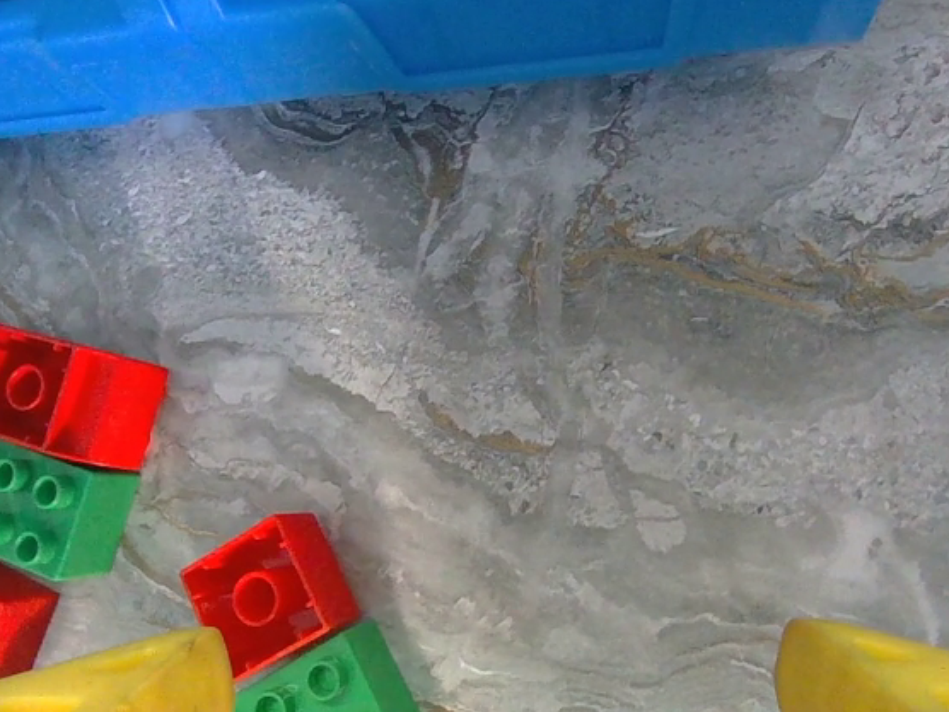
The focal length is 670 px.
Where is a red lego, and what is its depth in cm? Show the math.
Pixel: (75, 403)
Edge pixels: (46, 453), (75, 344)
Size in the image = √((75 − 46)² + (453 − 344)²) = 113 px
Physical size ≈ 3.1 cm
Distance = focal length × physical size / size in the image = 670 × 3.1 / 113 = 18.4 cm
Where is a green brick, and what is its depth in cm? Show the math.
Pixel: (48, 516)
Edge pixels: (13, 564), (43, 457)
Size in the image = √((43 − 13)² + (564 − 457)²) = 111 px
Physical size ≈ 3.0 cm
Distance = focal length × physical size / size in the image = 670 × 3.0 / 111 = 18.1 cm
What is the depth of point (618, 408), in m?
0.17
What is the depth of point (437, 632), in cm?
17.7
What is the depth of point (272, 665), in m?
0.18
